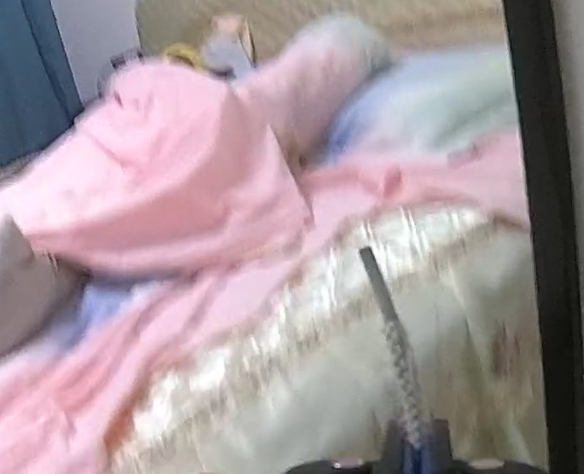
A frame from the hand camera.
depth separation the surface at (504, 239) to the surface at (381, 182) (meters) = 0.144
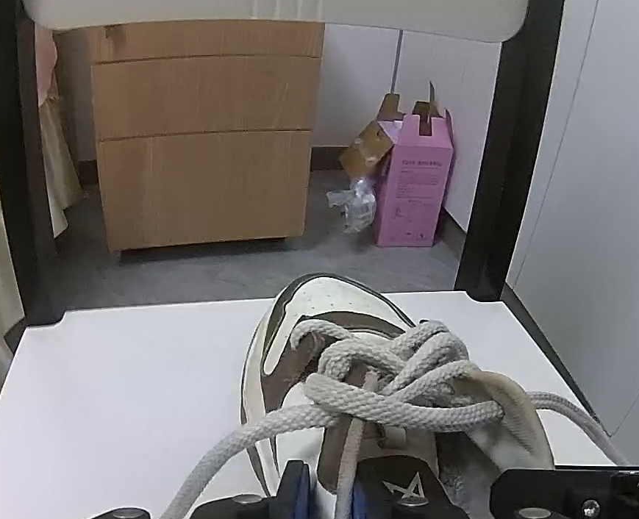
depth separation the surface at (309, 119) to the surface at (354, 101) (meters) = 0.454
